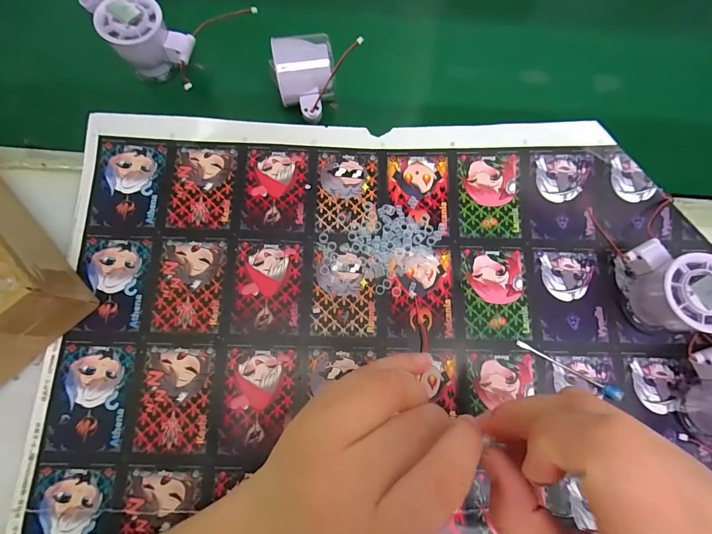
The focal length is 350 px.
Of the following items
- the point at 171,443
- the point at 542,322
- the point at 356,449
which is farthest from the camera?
the point at 542,322

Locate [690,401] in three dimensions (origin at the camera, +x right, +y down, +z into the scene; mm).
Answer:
(274, 110, 290)

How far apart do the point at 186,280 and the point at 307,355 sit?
4.90 inches

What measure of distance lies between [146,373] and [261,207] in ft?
0.552

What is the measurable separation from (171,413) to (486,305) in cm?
27.7

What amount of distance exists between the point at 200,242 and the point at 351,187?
14.6cm

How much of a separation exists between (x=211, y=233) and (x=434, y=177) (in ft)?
0.703

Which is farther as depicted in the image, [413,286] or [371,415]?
[413,286]

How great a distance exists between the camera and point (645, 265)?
11.42 inches

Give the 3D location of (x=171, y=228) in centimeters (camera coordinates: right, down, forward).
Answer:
(-16.7, -3.5, 32.1)

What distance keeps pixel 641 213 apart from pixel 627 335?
113 millimetres

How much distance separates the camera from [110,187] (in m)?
0.328

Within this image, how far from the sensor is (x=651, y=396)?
29.5 cm

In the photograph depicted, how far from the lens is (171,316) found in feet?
0.988

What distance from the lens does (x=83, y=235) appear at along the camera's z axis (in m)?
0.320

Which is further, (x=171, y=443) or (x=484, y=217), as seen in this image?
(x=484, y=217)

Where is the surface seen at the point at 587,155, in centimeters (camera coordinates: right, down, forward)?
(21.4, -10.3, 32.8)

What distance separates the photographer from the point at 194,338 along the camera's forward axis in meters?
0.299

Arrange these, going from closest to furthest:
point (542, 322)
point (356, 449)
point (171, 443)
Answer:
point (356, 449) → point (171, 443) → point (542, 322)

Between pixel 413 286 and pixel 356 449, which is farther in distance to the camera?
pixel 413 286

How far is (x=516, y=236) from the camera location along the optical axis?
0.328 metres

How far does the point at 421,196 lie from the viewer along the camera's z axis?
336 millimetres

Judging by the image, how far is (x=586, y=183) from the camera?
33.0cm
